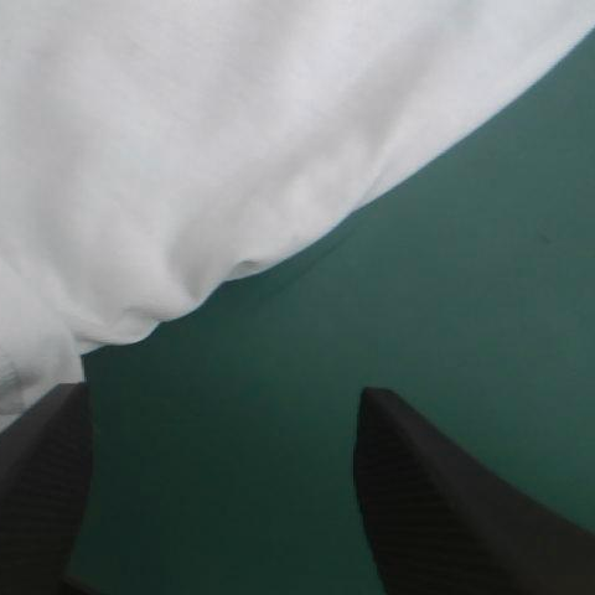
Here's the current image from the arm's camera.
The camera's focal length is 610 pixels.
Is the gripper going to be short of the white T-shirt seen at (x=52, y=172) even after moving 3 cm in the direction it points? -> yes
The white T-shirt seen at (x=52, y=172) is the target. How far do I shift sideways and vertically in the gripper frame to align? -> The sideways and vertical offset from the gripper's axis to the white T-shirt seen at (x=52, y=172) is 4.5 cm left and 4.0 cm up.
